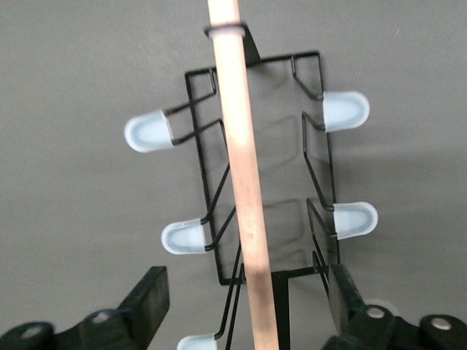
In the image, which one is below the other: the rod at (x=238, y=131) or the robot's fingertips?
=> In the image, the robot's fingertips are below the rod at (x=238, y=131).
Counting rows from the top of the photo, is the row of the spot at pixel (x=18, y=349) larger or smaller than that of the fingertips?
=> The row number is larger for the spot at pixel (x=18, y=349).
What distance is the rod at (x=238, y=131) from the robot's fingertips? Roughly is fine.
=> The gap is 8cm.
